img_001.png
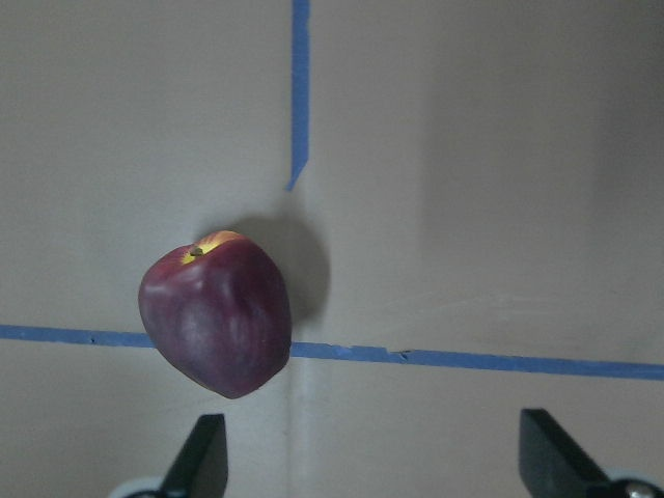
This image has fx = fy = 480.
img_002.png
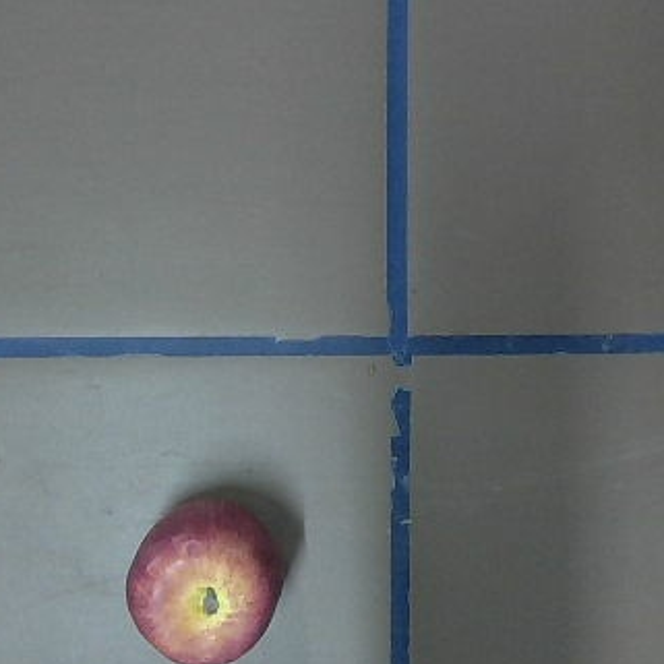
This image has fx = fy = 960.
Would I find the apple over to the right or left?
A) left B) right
A
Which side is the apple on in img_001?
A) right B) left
B
